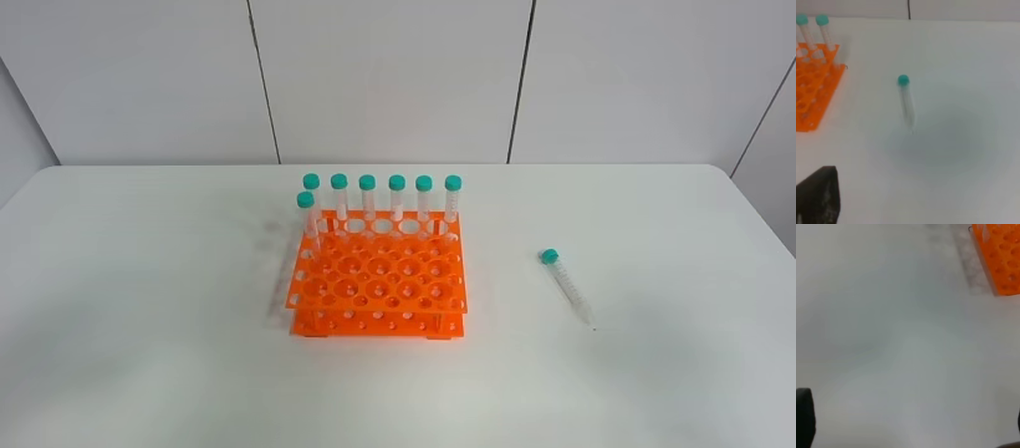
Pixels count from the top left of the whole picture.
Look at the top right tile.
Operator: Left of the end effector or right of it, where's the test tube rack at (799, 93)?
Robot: Left.
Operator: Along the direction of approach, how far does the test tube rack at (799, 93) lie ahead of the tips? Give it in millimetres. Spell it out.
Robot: Three hundred thirty-eight millimetres.
